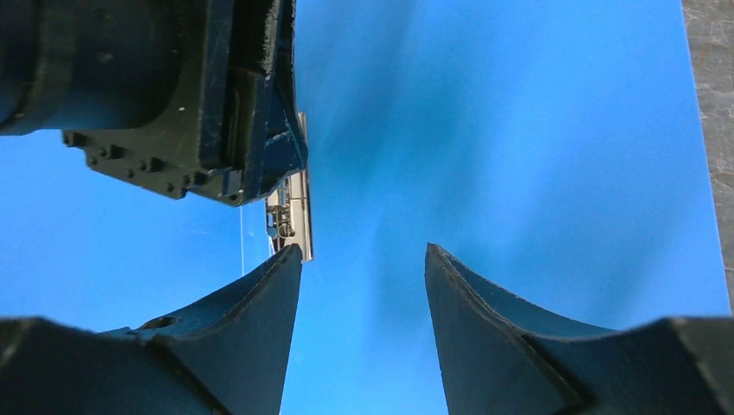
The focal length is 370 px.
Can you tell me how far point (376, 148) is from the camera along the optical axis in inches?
10.08

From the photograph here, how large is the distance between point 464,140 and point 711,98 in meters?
0.167

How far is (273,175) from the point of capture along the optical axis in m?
0.179

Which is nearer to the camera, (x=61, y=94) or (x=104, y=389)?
(x=104, y=389)

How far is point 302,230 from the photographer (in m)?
0.255

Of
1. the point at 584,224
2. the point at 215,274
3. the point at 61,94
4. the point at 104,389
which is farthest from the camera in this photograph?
the point at 215,274

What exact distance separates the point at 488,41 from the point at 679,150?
14.0cm

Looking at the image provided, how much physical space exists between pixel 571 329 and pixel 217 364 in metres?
0.064

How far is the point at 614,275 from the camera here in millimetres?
233

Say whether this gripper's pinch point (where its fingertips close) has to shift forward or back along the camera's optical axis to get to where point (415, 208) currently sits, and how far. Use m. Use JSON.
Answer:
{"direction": "forward", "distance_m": 0.101}

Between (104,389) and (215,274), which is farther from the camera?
(215,274)

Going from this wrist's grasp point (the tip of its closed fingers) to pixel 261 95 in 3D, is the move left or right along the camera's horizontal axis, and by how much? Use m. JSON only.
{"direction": "left", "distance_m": 0.035}

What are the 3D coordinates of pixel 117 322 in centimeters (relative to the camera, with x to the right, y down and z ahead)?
(-17.5, 8.0, 26.1)

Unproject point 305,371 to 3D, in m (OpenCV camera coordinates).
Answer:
(-0.040, 0.108, 0.247)

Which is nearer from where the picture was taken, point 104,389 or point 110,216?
point 104,389

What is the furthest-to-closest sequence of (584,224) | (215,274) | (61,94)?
(215,274)
(584,224)
(61,94)

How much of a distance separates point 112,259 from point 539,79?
324mm

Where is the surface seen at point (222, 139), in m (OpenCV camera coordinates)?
(-0.051, -0.025, 0.133)

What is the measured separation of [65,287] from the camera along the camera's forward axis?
267mm

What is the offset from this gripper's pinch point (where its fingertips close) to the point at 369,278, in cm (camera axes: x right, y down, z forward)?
(0.4, 3.0, 10.1)

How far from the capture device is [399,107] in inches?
10.12

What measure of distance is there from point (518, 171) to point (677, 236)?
4.09 inches

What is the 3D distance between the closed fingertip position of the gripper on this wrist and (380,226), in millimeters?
103

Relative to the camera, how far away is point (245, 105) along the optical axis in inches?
5.11

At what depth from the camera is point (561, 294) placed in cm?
23.5

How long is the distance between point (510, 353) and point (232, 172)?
0.344 feet

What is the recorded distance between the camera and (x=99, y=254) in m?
0.268
